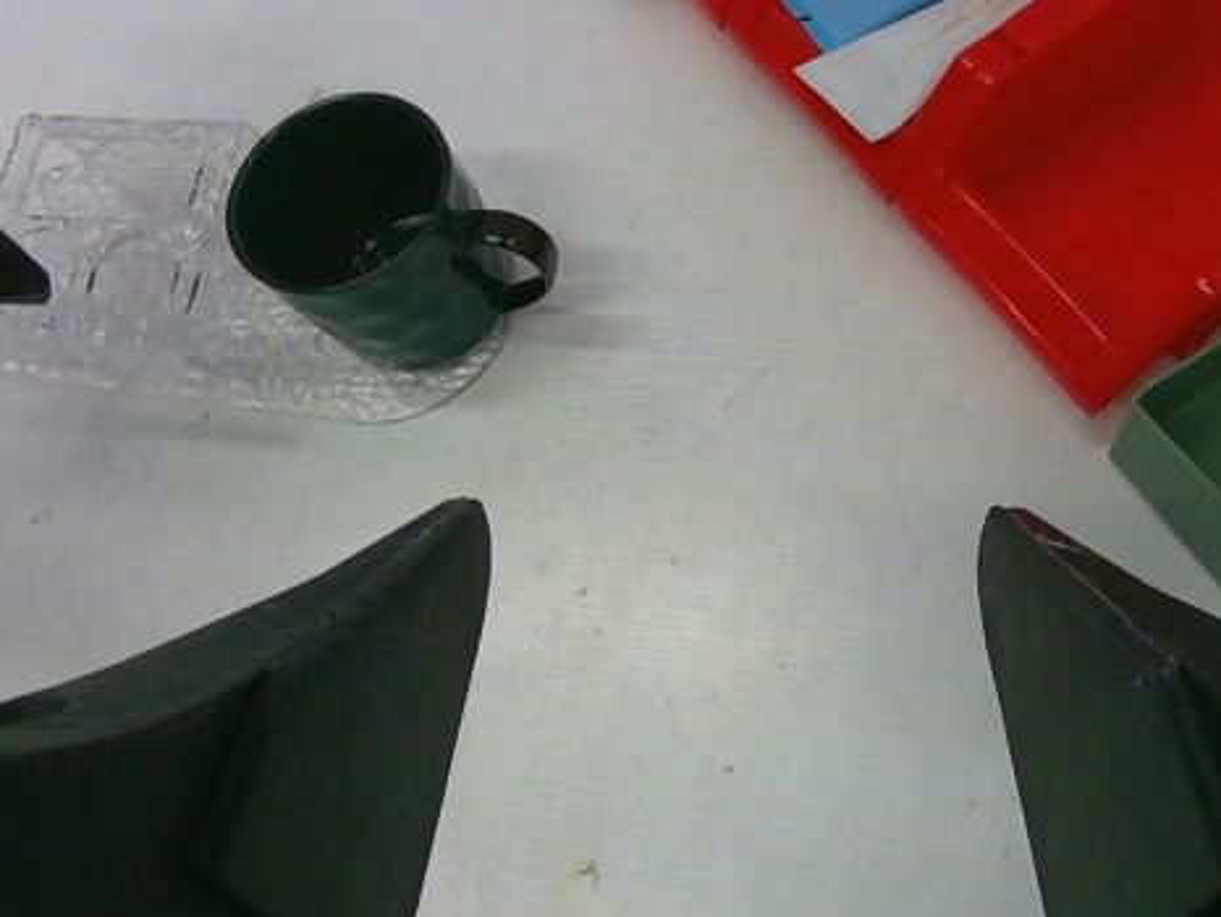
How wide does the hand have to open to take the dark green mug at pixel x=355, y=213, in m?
0.079m
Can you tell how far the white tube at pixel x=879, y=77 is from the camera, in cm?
41.7cm
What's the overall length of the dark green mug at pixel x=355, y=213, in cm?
11.5cm
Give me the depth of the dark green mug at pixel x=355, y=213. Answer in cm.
44.5cm
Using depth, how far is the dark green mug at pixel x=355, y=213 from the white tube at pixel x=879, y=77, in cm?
23.0cm
